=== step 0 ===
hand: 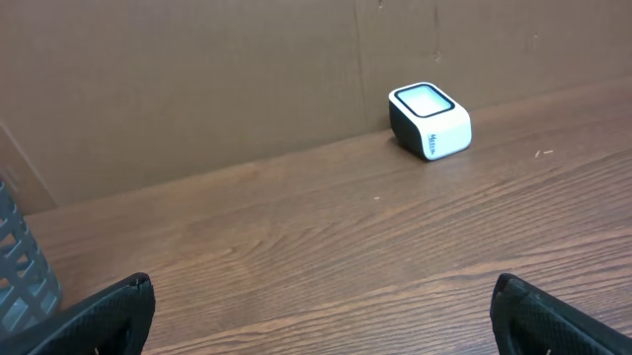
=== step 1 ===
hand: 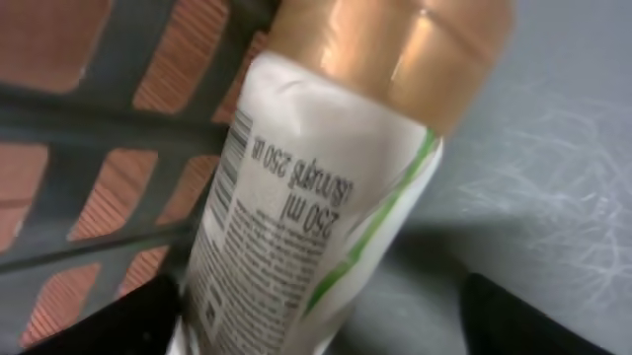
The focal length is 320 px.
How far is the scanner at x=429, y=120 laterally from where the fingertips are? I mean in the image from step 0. 0.167 m to the right
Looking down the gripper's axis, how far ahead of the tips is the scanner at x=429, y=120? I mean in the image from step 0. Approximately 0.399 m
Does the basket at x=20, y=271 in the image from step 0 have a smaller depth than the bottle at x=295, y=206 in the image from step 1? Nope
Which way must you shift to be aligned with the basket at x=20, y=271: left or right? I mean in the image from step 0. Left
